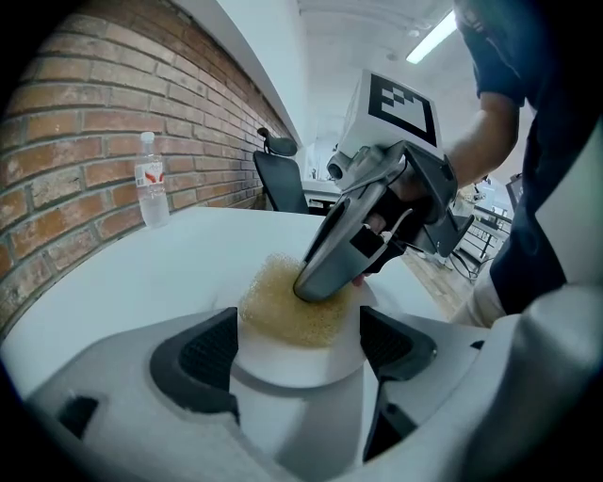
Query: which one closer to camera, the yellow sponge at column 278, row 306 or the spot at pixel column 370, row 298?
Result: The yellow sponge at column 278, row 306 is nearer.
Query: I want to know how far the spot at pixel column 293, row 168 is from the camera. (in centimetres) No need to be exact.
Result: 101 cm or so.
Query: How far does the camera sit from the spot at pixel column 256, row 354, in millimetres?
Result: 83 mm, roughly.
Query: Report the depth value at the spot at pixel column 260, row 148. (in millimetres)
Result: Looks like 964 mm.
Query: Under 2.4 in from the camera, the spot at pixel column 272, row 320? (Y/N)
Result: N
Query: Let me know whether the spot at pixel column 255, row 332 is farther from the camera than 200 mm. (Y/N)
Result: N
